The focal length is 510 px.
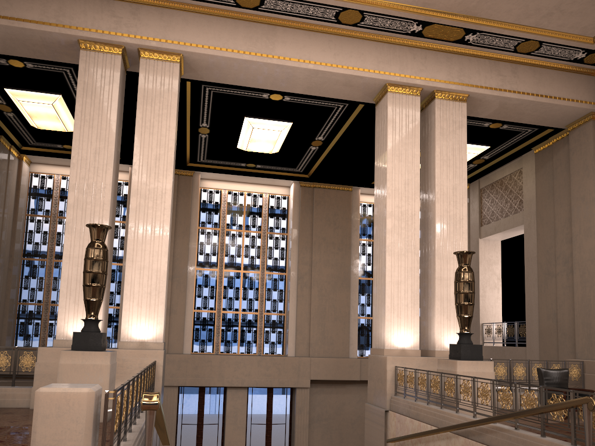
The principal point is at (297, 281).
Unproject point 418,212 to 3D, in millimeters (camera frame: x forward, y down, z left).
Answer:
(10094, -1359, -2389)

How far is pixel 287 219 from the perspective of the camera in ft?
56.3

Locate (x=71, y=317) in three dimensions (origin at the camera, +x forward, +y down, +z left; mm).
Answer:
(8553, 605, 3771)

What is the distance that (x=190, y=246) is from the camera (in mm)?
15812

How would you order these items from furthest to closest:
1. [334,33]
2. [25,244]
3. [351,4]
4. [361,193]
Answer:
1. [361,193]
2. [25,244]
3. [334,33]
4. [351,4]

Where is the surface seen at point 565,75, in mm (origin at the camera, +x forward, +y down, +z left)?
(10977, -4419, -5750)

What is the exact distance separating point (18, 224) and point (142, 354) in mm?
8928

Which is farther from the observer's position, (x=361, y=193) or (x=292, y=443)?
(x=361, y=193)

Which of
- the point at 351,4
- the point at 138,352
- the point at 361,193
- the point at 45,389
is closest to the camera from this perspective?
the point at 45,389

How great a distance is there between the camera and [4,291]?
47.1 feet

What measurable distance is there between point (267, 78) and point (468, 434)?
24.6 ft

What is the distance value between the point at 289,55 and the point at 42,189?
978cm

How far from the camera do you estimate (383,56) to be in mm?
10106

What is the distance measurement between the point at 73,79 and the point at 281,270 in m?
8.39

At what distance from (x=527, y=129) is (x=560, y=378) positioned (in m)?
6.48

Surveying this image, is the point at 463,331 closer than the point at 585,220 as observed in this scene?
Yes

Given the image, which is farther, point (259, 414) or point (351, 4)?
point (259, 414)

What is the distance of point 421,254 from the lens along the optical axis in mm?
10691

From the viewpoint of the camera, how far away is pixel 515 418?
5.46 m

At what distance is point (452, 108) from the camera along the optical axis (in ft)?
34.5

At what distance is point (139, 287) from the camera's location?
8836 mm

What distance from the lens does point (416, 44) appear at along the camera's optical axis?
10.3 meters

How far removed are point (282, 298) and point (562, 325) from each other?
8293 millimetres
